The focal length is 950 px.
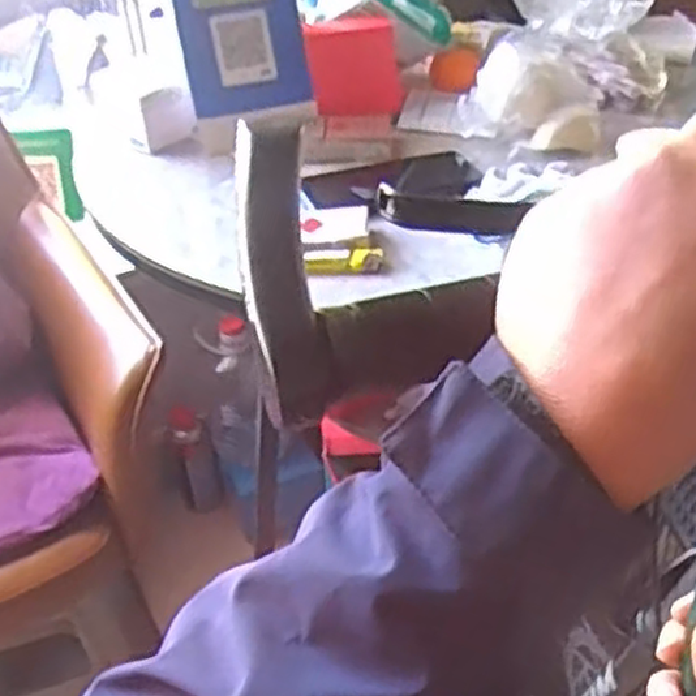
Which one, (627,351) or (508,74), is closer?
(627,351)

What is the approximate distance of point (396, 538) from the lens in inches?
10.58

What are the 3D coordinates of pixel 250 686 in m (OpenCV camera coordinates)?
(-0.028, 0.098, 0.265)

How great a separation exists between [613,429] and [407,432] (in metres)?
0.06

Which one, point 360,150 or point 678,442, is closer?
point 678,442

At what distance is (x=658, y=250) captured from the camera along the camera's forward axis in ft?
0.89

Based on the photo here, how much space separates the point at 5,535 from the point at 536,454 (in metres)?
0.76

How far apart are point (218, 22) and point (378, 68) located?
159mm

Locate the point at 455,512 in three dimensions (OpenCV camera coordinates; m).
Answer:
(0.030, 0.047, 0.260)

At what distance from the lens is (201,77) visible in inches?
37.48

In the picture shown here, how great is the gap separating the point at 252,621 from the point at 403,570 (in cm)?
5.6

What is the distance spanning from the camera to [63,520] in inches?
36.10

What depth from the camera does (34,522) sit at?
91.1 cm

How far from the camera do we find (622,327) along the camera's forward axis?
265mm

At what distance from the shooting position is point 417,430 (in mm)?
269

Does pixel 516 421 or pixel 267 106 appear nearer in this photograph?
pixel 516 421

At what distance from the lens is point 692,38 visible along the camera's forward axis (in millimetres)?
1135

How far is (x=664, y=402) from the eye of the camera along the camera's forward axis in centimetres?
26.2

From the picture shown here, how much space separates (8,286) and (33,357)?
0.263ft

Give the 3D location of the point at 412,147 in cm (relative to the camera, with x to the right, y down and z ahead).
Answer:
(6.5, -18.8, 95.0)

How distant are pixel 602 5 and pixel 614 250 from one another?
79.7cm
